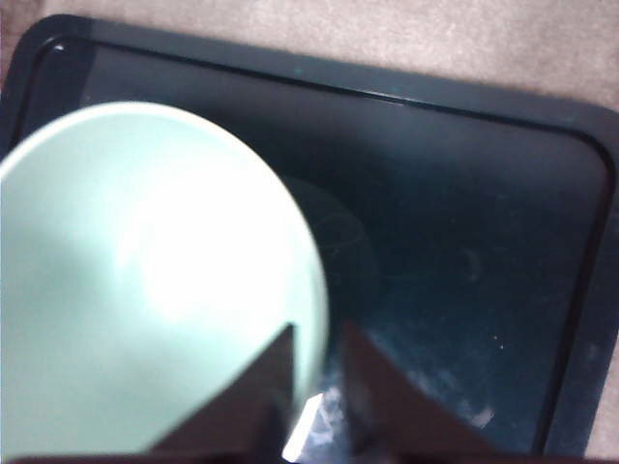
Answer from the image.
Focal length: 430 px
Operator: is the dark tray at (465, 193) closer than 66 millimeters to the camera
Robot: no
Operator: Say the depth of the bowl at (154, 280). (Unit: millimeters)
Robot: around 172 millimeters
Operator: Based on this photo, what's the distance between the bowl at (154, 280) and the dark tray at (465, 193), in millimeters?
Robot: around 123 millimeters
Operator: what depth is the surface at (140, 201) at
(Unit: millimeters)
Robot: around 163 millimeters
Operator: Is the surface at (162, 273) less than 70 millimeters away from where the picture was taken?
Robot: no
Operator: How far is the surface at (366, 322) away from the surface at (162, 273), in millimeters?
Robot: around 81 millimeters
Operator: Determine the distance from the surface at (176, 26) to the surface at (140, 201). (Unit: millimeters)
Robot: around 85 millimeters
